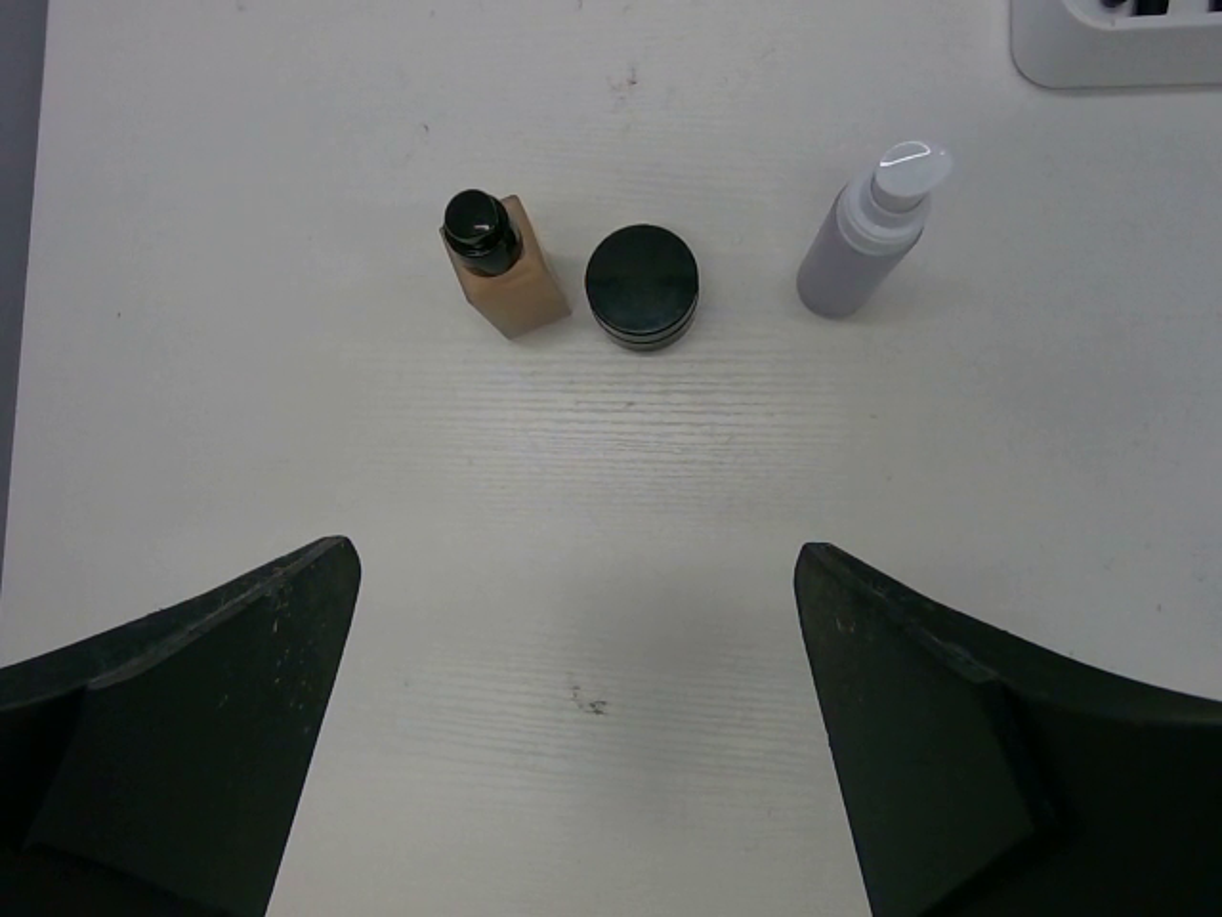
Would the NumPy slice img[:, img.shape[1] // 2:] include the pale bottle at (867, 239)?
yes
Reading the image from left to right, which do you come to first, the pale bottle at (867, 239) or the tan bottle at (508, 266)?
the tan bottle
